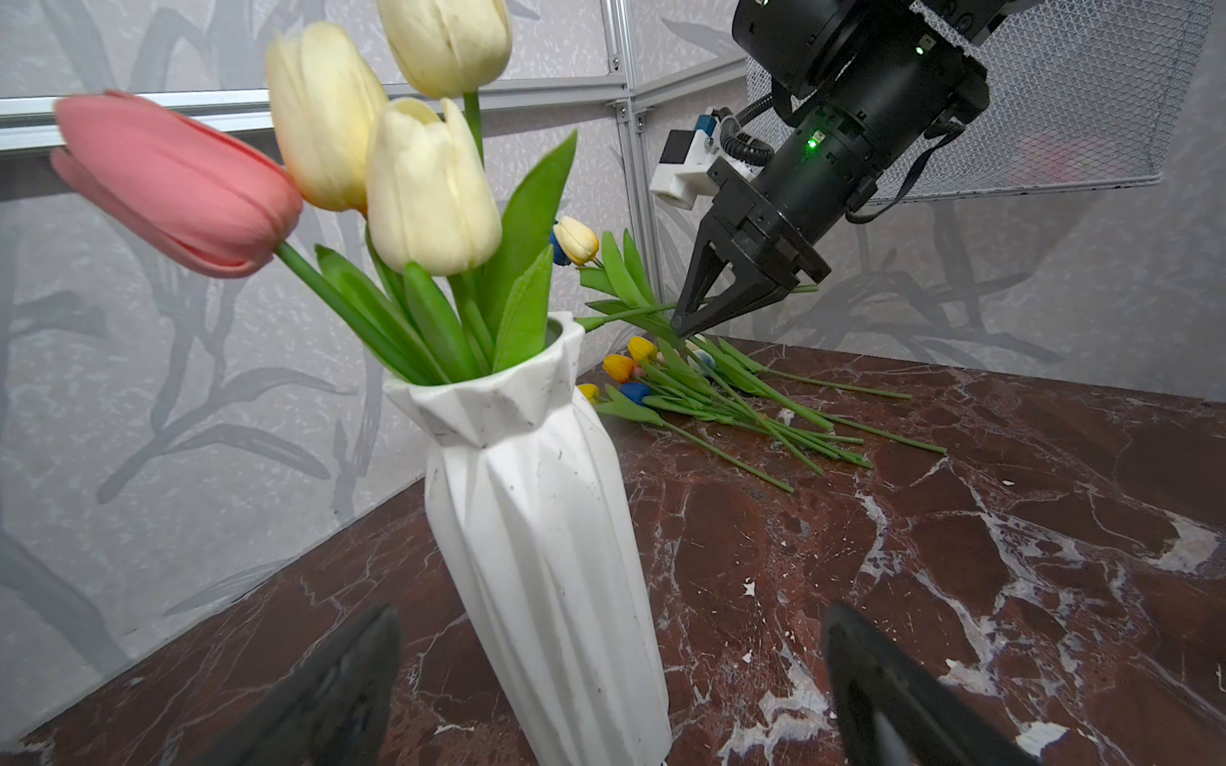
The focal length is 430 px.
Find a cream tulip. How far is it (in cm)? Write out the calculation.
Pixel: (431, 214)
Edge pixels: (368, 206), (482, 168)
Size in pixels = √((482 - 368)² + (206 - 168)²) = 120 px
Physical size ≈ 3.2 cm
Distance from the camera = focal length × physical size / size in pixels = 430 × 3.2 / 120 = 11.5 cm
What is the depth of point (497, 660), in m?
0.173
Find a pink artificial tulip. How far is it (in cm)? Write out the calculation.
Pixel: (176, 179)
Edge pixels: (137, 234), (199, 122)
Size in pixels = √((199 - 137)² + (234 - 122)²) = 128 px
Physical size ≈ 3.1 cm
Distance from the camera = focal length × physical size / size in pixels = 430 × 3.1 / 128 = 10.4 cm
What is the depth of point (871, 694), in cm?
7.6
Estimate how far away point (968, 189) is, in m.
0.414
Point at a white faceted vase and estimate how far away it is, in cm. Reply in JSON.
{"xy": [525, 490], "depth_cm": 14.6}
